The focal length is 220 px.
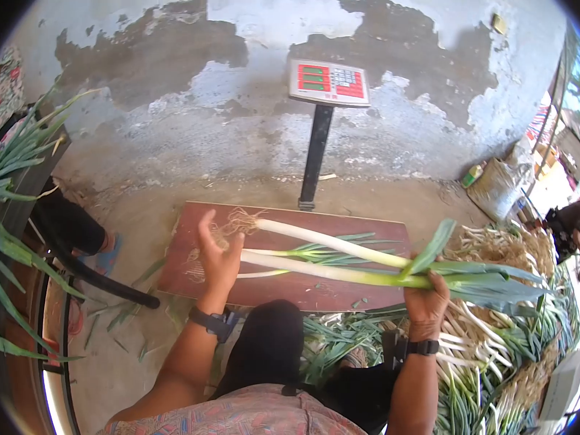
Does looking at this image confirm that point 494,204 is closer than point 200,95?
No

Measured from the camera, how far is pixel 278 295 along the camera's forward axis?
2.264 feet

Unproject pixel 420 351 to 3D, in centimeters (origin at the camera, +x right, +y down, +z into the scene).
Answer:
(21.2, 21.7, 26.9)

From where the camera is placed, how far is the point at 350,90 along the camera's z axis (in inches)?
21.80

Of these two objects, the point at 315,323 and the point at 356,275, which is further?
the point at 315,323

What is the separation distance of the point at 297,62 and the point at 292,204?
643 mm

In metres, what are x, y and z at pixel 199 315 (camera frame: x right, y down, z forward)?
(-0.144, 0.153, 0.307)

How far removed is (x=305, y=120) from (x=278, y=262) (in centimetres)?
72.1

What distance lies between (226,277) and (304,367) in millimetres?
501

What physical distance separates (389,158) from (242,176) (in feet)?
2.65

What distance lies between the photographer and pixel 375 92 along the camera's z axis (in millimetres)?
801

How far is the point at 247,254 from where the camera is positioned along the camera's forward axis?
0.43 meters

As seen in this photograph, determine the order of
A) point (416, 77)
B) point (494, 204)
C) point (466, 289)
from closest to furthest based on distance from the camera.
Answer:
point (466, 289) < point (416, 77) < point (494, 204)

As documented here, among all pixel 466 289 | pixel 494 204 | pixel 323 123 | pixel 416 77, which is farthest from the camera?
pixel 494 204

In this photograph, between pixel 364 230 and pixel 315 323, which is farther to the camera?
pixel 364 230

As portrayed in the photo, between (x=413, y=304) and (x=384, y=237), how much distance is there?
22.53 inches

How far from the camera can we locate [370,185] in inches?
48.13

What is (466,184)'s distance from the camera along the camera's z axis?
1205 mm

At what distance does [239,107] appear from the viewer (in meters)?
0.82

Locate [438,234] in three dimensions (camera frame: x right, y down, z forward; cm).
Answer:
(27.6, 3.1, 34.8)

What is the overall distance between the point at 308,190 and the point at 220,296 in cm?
63.1

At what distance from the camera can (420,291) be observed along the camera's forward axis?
1.107 ft

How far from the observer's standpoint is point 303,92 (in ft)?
1.76
